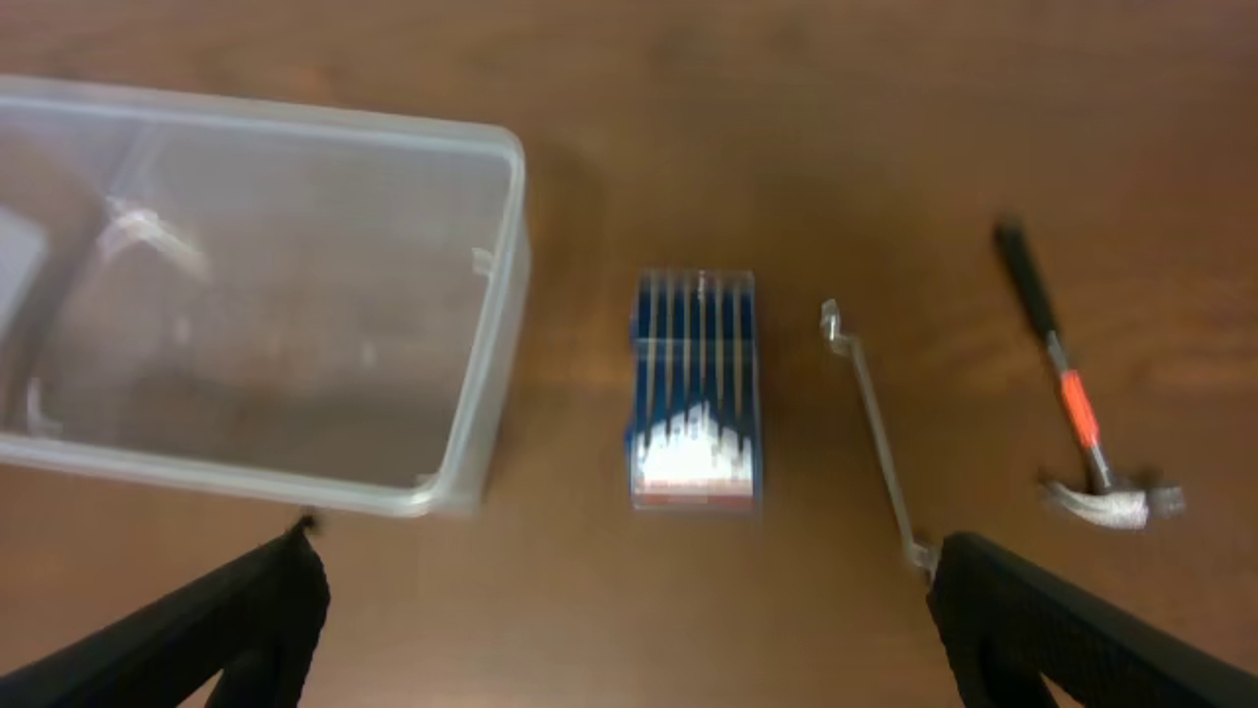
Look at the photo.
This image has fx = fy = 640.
Q: Quick check: the blue drill-bit case @ [692, 439] wider than 9 cm?
A: No.
Q: How long is the blue drill-bit case @ [692, 439] in actual size, in centimetres? Digits only.
A: 14.1
